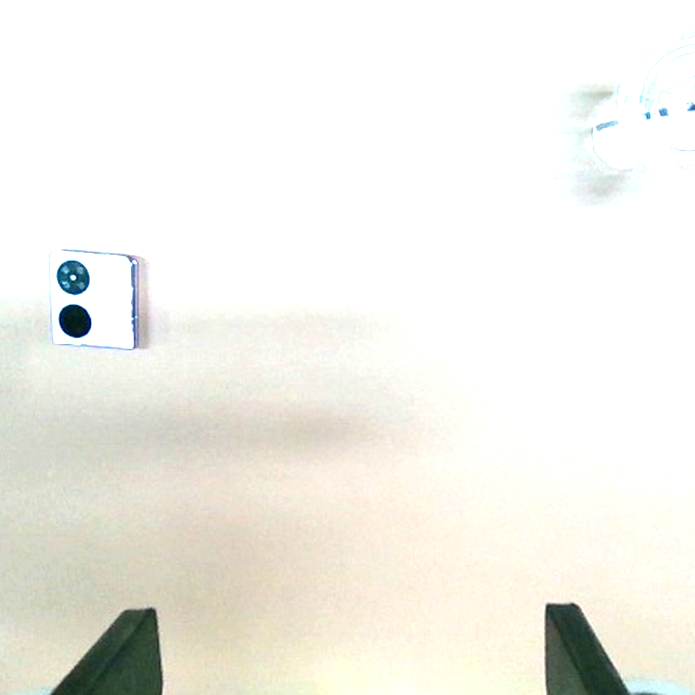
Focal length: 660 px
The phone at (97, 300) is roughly 8 cm across.
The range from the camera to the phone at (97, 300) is 60 cm.
